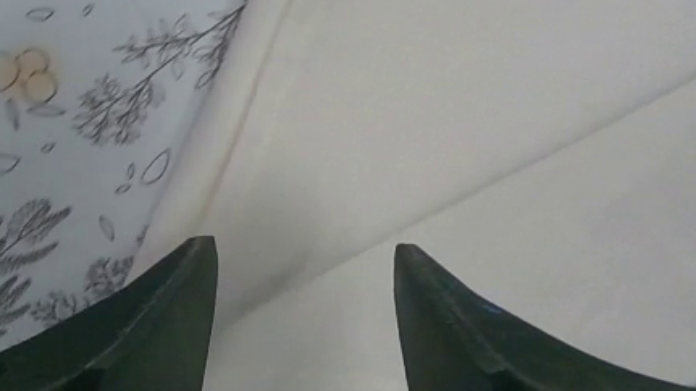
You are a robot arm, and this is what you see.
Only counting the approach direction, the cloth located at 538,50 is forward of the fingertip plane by 0.081 m.
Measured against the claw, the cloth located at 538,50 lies right.
